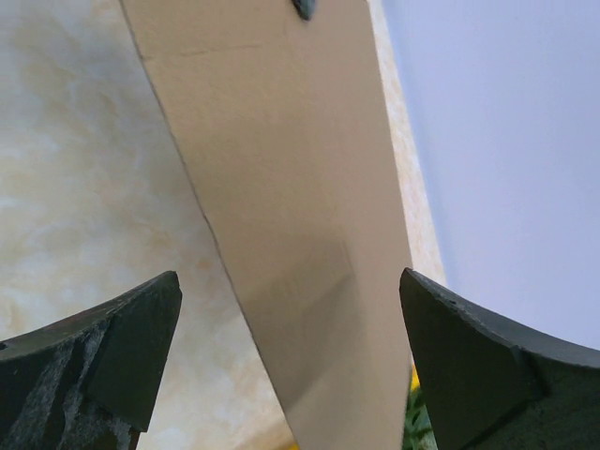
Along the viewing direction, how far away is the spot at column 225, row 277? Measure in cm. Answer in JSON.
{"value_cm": 36.0}
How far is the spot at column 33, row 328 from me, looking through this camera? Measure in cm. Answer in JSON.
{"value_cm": 24.5}
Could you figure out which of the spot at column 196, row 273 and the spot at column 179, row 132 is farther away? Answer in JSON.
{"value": "spot at column 196, row 273"}
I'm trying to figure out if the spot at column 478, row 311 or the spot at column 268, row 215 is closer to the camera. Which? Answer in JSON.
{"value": "spot at column 478, row 311"}
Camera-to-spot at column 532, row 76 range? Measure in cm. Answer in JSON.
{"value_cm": 54.8}
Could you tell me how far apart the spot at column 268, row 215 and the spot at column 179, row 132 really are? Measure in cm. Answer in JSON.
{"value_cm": 4.2}
